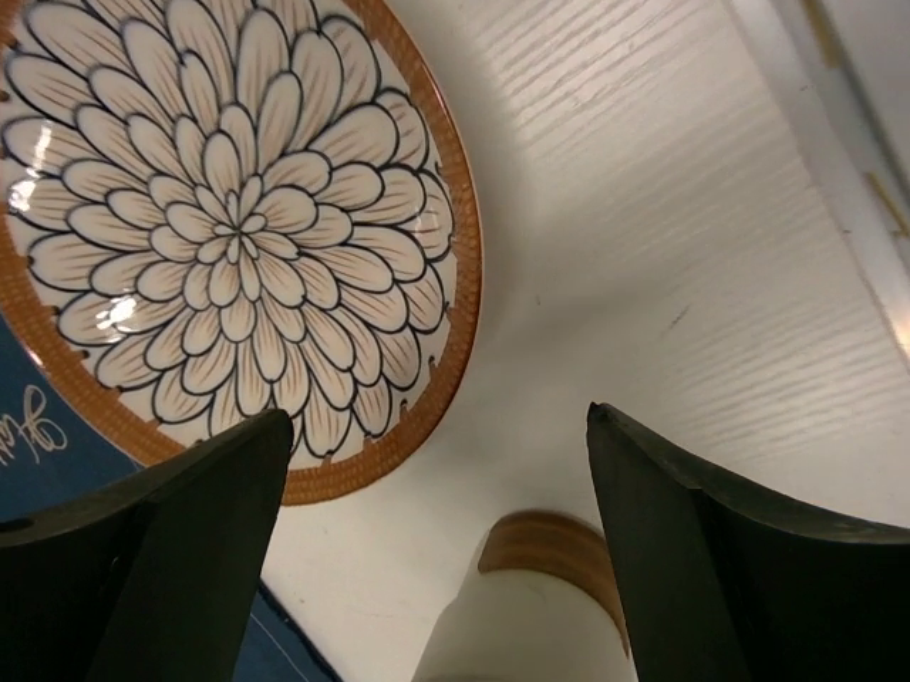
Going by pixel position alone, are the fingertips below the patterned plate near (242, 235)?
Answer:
Yes.
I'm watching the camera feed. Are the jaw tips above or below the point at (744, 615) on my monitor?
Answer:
The jaw tips appear above the point at (744, 615) in the 2D image.
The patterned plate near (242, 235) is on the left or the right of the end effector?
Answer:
In this image, the patterned plate near (242, 235) sits on the gripper's left.
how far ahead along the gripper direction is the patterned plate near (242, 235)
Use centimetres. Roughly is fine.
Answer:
Along the gripper's pointing direction, the patterned plate near (242, 235) lies ahead of the fingertips by 9 centimetres.
